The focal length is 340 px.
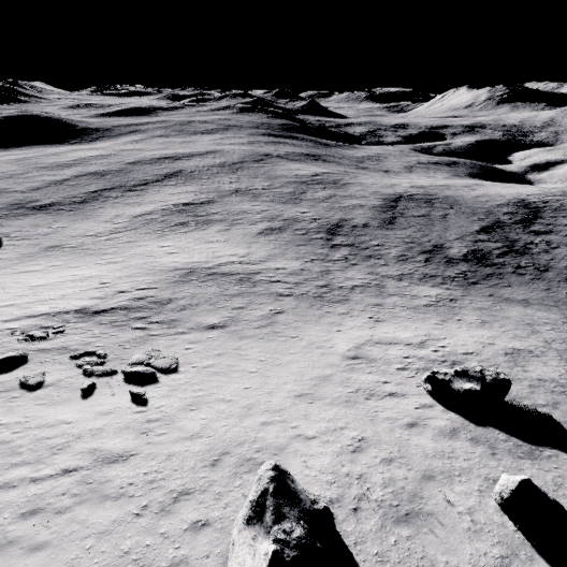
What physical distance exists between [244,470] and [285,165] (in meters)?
73.3

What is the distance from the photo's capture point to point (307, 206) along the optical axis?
163 ft

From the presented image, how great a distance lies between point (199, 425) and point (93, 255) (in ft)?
96.1

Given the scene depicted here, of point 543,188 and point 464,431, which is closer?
point 464,431

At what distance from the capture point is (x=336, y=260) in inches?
1322

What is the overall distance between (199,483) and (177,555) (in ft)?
6.31

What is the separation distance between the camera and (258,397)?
13.3m

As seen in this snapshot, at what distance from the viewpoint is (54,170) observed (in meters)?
78.1

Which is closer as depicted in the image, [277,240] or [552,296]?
[552,296]

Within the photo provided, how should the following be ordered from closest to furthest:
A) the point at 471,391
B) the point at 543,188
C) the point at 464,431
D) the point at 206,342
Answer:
the point at 464,431
the point at 471,391
the point at 206,342
the point at 543,188

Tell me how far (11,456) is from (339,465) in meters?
9.40

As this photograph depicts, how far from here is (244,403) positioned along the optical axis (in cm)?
1283

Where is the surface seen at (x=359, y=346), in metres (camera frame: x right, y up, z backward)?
(4.21, -3.50, -18.71)

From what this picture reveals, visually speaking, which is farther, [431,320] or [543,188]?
[543,188]

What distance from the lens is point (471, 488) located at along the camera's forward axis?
961 centimetres

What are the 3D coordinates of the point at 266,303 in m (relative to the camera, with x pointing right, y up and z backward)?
(-1.10, -1.39, -23.23)

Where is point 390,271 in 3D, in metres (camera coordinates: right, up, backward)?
(10.11, 1.10, -32.31)

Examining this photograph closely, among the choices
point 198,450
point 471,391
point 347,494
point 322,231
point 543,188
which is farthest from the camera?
point 543,188

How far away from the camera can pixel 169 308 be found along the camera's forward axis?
21695 millimetres

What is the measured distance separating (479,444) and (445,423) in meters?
1.30

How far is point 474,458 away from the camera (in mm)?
10922

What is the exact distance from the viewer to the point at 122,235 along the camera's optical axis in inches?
1653

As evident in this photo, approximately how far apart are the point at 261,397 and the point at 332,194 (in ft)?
152
